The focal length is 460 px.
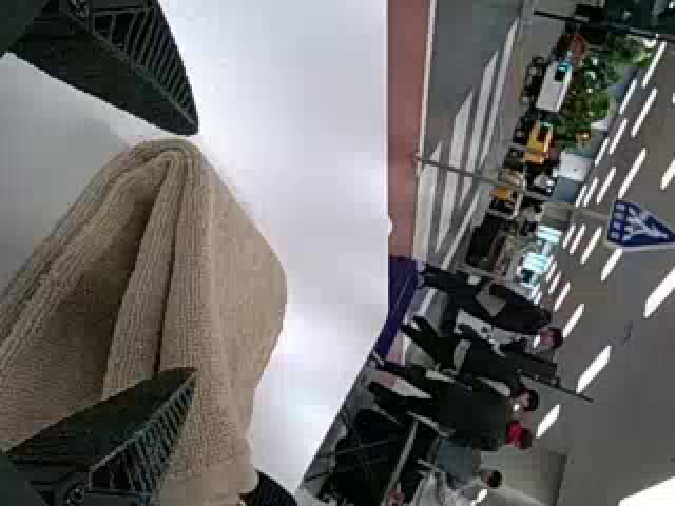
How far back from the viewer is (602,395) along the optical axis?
16.848 ft

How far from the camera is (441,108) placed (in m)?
3.699

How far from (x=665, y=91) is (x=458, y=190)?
3.669 m

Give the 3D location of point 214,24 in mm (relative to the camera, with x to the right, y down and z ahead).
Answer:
(-72, -135, 276)

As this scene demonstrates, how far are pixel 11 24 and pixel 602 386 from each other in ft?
20.813

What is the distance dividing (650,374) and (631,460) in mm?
842

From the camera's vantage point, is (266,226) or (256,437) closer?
(266,226)

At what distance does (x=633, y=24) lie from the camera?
611.3 centimetres

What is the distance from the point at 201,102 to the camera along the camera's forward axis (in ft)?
0.948

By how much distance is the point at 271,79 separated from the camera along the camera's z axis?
341mm

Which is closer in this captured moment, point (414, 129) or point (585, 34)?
point (414, 129)

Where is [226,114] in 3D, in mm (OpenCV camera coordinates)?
(-73, -93, 313)

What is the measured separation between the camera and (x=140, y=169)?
245 millimetres

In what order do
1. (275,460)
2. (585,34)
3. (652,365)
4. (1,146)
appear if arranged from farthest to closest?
(585,34) > (652,365) > (275,460) > (1,146)

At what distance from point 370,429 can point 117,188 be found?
400.9cm

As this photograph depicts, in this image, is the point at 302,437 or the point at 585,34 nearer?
the point at 302,437

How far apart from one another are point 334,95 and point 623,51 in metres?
7.882

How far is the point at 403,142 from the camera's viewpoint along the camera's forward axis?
10.803ft

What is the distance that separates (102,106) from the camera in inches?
9.25

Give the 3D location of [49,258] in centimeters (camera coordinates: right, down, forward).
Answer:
(-13.6, 0.2, 22.8)

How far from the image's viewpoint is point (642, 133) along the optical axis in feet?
21.043

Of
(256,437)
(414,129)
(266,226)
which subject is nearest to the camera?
(266,226)
